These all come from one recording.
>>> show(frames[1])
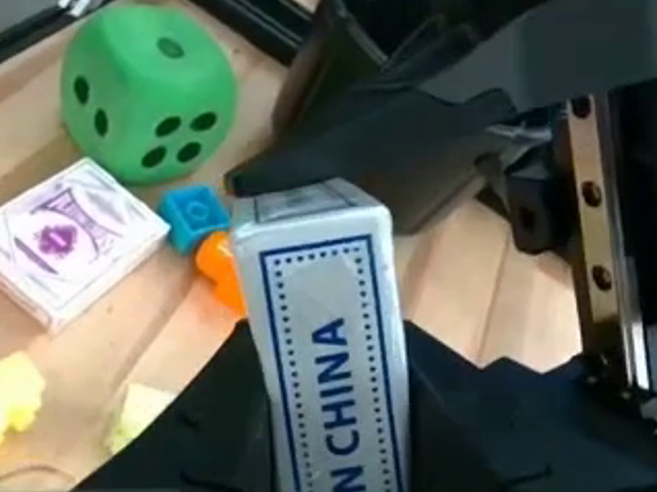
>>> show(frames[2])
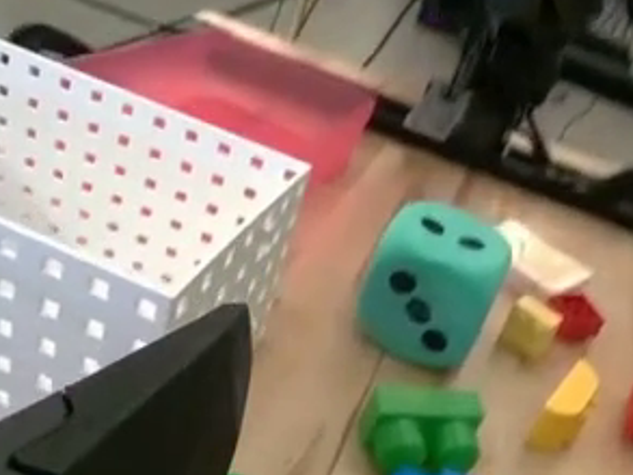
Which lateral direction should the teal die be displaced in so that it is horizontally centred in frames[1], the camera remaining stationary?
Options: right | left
right

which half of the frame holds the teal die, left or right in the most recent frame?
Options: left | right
right

